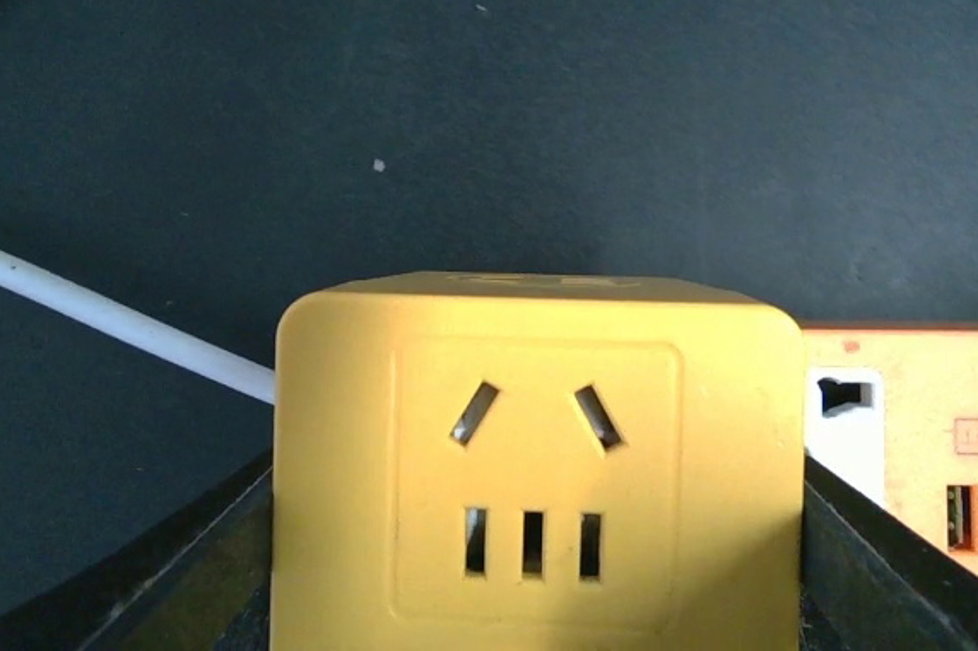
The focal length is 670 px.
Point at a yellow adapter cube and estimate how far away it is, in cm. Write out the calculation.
Position in the image: (525, 462)
Opposite edges: (276, 462), (802, 462)
Apparent size = 802 - 276 = 526 px
Actual size ~ 5.8 cm
Depth = focal length * actual size / apparent size = 670 * 5.8 / 526 = 7.4 cm
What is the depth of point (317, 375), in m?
0.074
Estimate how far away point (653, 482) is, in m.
0.072
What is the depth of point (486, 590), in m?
0.072
